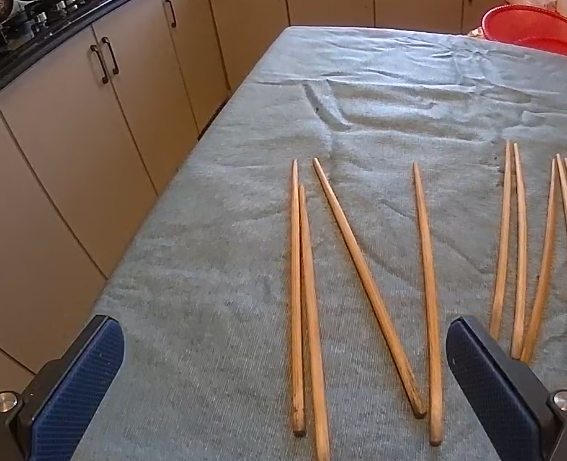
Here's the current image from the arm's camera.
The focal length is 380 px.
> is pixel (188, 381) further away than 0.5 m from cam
Nope.
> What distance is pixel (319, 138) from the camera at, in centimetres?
37.2 cm.
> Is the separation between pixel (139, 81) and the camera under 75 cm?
Nope.
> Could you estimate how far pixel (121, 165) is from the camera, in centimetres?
113.6 cm.
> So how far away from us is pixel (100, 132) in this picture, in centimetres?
101.4 cm.
